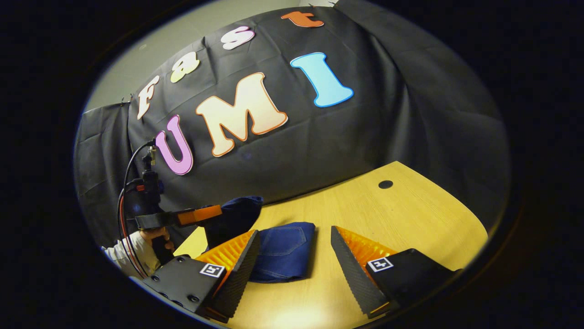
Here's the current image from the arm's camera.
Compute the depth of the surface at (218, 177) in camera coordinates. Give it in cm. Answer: Approximately 61cm.
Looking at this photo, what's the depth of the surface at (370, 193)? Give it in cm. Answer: Approximately 44cm.
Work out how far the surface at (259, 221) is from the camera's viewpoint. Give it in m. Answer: Approximately 0.55m.
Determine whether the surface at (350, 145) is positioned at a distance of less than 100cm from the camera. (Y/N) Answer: Y.
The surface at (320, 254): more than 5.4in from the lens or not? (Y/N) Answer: Y.
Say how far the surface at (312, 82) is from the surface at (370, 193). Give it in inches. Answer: Approximately 20in.
